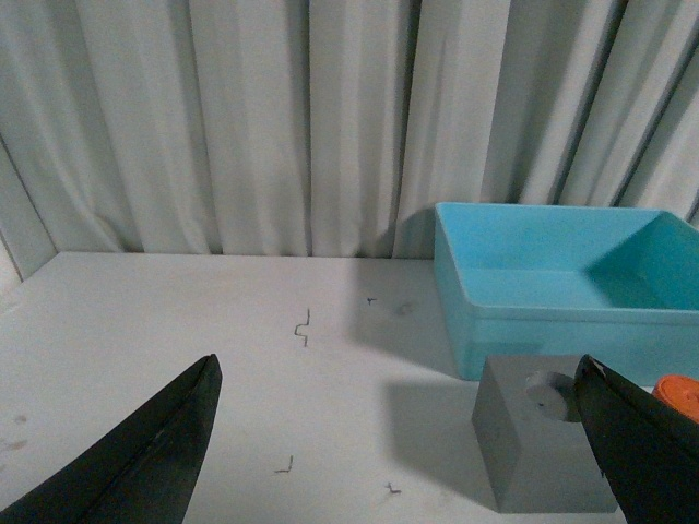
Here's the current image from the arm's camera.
point (154, 51) camera distance: 20 inches.
range offset point (307, 187) behind point (606, 468): 20 inches.
d(point (442, 289), point (606, 468)): 18 inches.
